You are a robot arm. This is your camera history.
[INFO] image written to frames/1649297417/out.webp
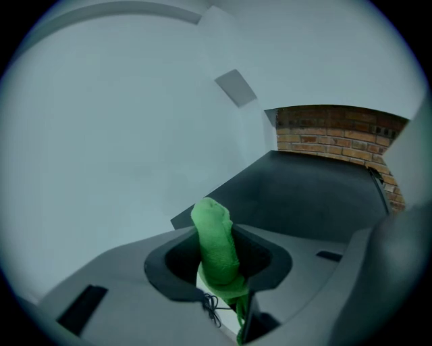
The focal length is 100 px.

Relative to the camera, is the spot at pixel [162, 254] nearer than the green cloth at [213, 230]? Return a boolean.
true
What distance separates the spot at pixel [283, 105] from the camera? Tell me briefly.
Approximately 45.2 centimeters.
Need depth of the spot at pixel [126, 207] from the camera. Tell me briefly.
It's 28.7 centimeters away.
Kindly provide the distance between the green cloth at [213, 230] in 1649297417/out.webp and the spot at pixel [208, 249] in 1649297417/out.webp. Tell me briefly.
approx 1.8 centimeters
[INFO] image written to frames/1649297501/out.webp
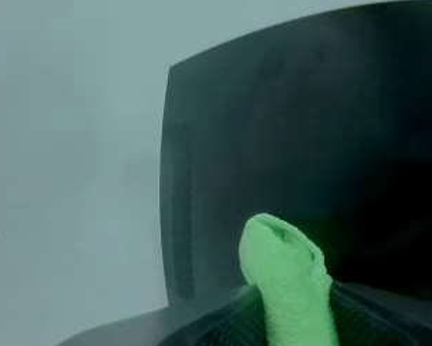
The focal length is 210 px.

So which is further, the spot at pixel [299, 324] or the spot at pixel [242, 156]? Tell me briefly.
It would be the spot at pixel [242, 156].
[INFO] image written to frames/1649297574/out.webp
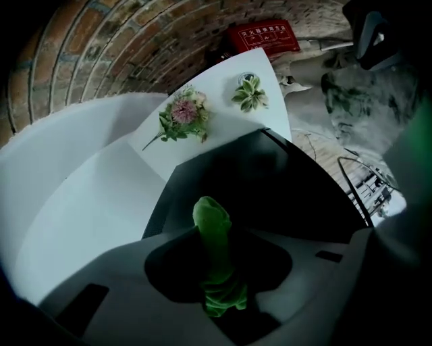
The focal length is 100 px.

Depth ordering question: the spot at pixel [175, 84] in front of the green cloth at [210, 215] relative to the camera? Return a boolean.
false
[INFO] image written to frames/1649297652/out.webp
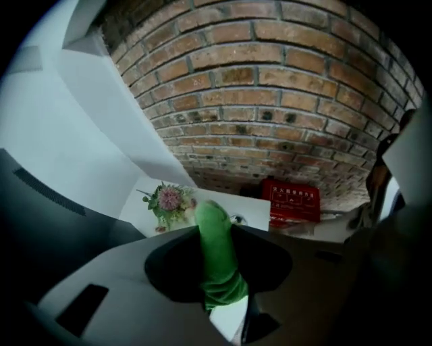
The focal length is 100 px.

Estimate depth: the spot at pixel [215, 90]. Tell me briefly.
Roughly 25.9 centimeters from the viewpoint.
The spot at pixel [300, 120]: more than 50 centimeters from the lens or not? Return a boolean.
false
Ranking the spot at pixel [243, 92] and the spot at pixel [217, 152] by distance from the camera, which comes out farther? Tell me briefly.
The spot at pixel [217, 152] is the farther one.
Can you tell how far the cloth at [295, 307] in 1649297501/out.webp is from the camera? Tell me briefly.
8.2 centimeters or so.
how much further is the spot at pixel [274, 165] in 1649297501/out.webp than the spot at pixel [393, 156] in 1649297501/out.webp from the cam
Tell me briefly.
Something like 5.7 centimeters.
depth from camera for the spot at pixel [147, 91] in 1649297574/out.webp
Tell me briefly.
It's about 45.1 centimeters away.
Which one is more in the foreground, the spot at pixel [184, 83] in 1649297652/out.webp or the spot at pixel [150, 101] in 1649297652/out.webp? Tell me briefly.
I'd say the spot at pixel [184, 83] in 1649297652/out.webp.
